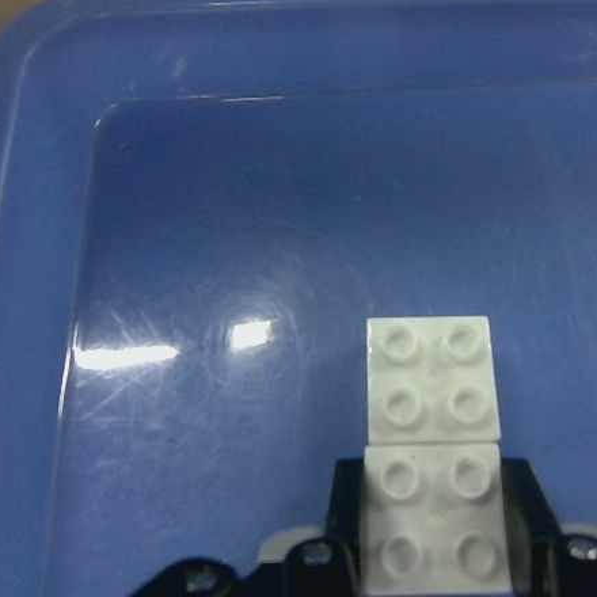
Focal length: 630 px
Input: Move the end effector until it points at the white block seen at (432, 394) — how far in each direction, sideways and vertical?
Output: 0.1 cm left, 2.9 cm up.
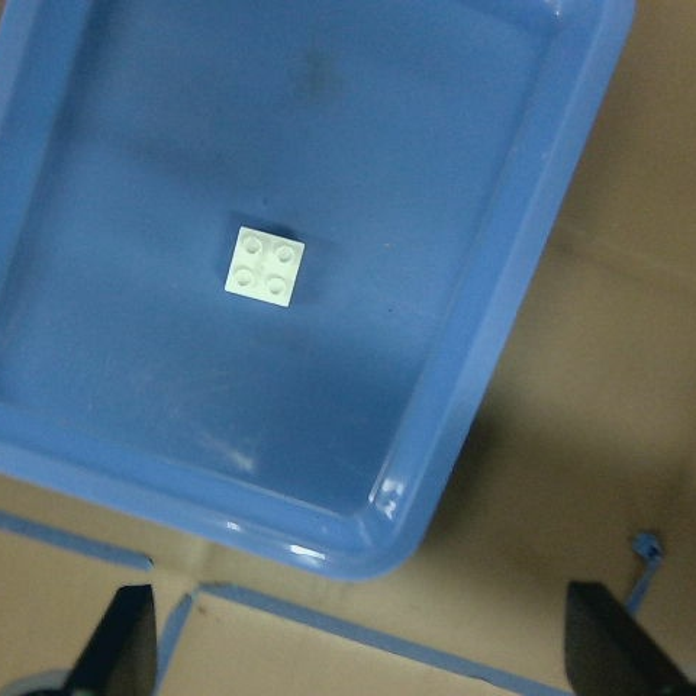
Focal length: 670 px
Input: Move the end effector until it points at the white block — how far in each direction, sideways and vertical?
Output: 3.6 cm left, 8.4 cm up.
